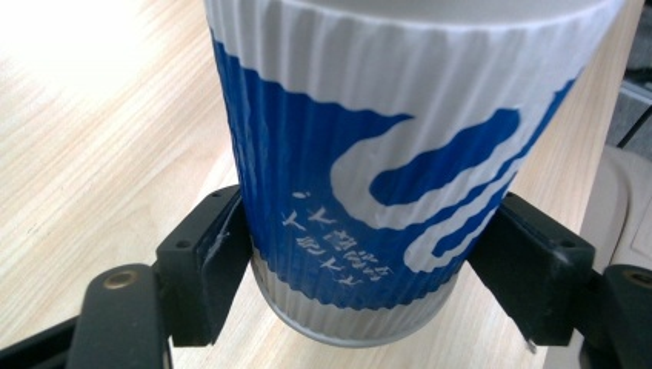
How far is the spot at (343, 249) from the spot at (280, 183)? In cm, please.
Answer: 2cm.
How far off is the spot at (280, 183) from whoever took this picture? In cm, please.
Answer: 6cm.
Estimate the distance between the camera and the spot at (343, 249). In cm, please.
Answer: 6cm.
